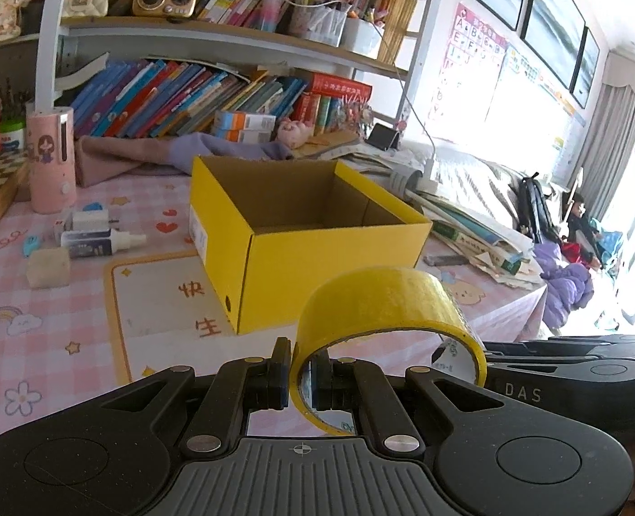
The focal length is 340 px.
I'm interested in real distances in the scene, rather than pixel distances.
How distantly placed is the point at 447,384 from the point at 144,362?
0.283 metres

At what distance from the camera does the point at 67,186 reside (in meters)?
0.434

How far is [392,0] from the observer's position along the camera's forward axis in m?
0.776

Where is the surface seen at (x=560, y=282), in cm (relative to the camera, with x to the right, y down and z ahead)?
(110.4, 10.7, 124.2)

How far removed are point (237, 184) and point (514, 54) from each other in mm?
1932

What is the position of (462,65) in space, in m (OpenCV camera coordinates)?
(0.717, -0.938, 1.346)

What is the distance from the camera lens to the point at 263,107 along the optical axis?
833mm

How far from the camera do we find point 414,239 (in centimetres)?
40.0

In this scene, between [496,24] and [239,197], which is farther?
[496,24]

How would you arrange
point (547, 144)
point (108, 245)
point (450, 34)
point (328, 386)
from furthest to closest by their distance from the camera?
point (547, 144)
point (450, 34)
point (108, 245)
point (328, 386)

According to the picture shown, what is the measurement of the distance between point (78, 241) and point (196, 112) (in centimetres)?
52.9

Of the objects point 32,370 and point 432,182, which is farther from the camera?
point 432,182

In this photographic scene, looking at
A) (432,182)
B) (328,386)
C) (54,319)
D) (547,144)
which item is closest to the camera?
(328,386)

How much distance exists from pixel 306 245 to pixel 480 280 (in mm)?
426

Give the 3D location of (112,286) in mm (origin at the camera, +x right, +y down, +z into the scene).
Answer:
(-241, 32, 345)

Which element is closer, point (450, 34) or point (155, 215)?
point (155, 215)

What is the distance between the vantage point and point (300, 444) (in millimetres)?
59

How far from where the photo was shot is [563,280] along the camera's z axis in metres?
1.246

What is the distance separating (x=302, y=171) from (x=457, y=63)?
1.327 m

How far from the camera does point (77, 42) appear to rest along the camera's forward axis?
60.7 cm

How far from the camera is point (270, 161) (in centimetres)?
48.4

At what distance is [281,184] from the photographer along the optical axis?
51.5 cm

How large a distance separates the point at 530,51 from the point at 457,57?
762 mm
